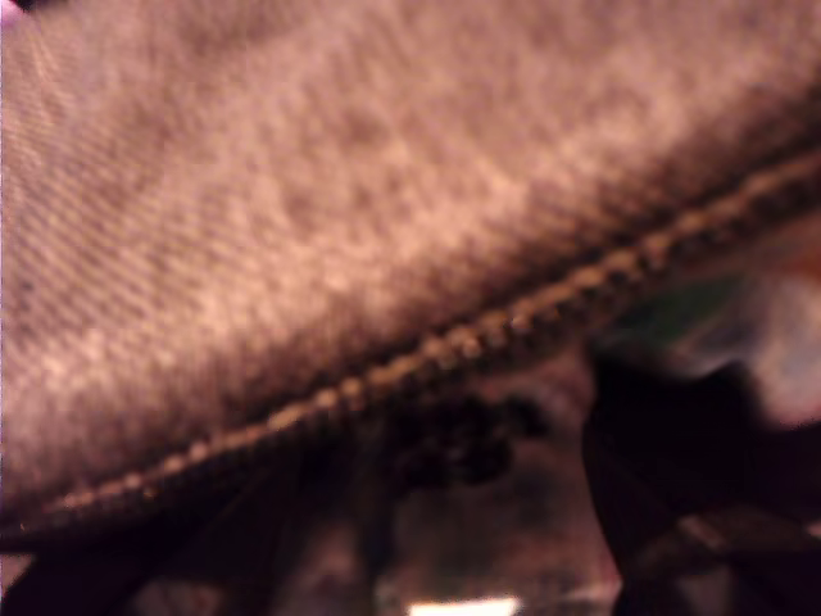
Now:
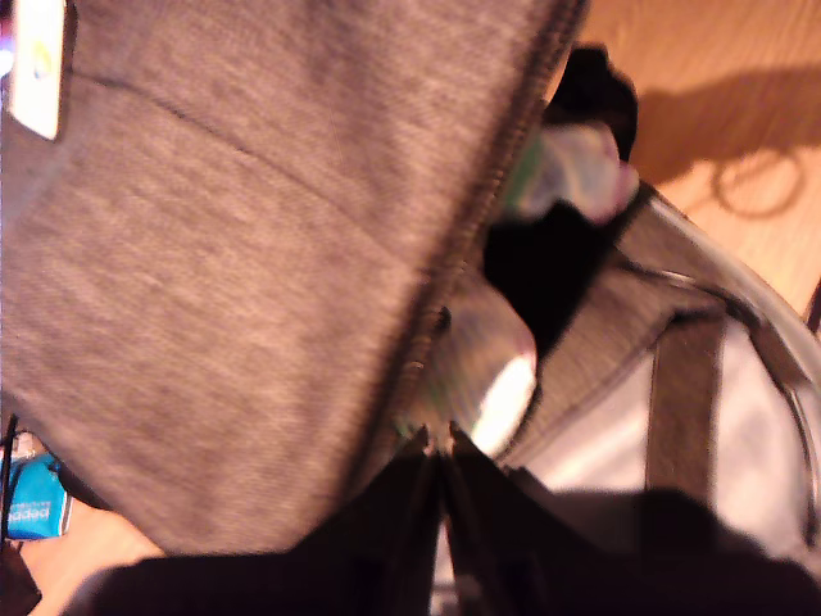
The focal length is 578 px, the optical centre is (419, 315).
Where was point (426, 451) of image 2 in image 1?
on the gripper
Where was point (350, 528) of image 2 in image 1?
on the gripper
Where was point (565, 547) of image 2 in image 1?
on the gripper
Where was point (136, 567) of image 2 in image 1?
on the gripper
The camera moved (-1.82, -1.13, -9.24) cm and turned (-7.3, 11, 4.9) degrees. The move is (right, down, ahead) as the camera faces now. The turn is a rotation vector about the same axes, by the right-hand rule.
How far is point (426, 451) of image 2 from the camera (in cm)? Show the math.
Same point in image 1: it moves with the camera, so can't triangulate
Depth by eye ≈ 11.4 cm
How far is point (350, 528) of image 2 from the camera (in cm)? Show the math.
Same point in image 1: it moves with the camera, so can't triangulate
Depth by eye ≈ 8.6 cm
